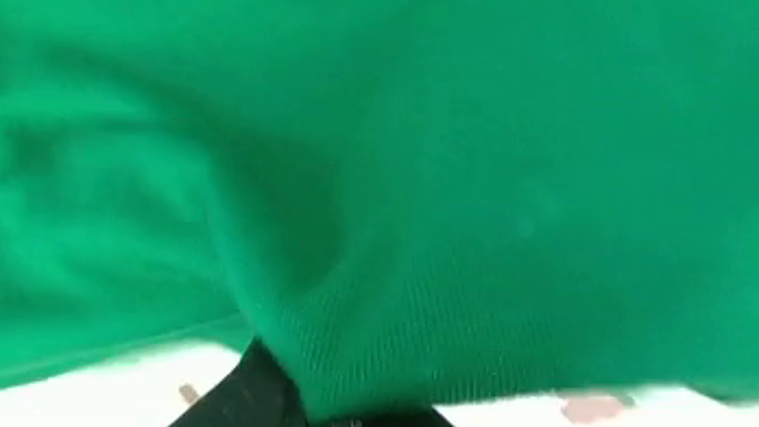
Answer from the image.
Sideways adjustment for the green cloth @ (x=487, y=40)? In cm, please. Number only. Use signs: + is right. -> 3.8
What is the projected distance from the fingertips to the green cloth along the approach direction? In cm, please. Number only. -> 7.5
